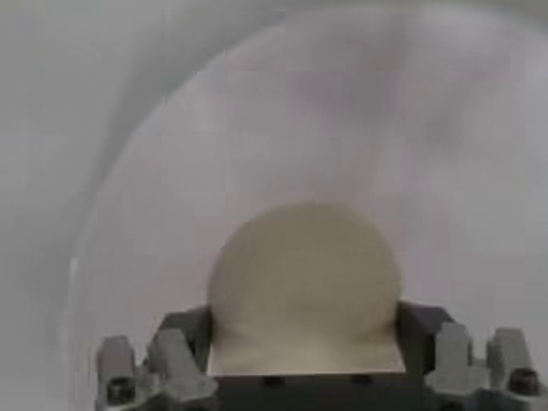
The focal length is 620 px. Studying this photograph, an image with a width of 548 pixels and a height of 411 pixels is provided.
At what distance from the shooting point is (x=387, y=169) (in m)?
0.29

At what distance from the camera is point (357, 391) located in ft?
0.52

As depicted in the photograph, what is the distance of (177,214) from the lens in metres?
0.28

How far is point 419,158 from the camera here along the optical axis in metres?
0.29

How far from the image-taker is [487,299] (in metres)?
0.30

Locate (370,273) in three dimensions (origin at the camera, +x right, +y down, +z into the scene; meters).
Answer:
(0.036, 0.025, 0.231)

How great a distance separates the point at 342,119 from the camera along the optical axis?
288 millimetres

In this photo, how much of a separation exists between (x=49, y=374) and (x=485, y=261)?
8.40 inches

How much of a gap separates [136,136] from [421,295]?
15.3cm

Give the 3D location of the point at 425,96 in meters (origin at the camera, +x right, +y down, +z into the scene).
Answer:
(0.072, -0.052, 0.290)

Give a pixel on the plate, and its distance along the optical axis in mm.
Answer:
(530, 186), 296 mm

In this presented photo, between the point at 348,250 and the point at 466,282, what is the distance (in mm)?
96

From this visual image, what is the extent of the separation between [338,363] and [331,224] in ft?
0.17

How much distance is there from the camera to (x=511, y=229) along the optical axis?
0.979ft

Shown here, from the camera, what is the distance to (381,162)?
293 millimetres
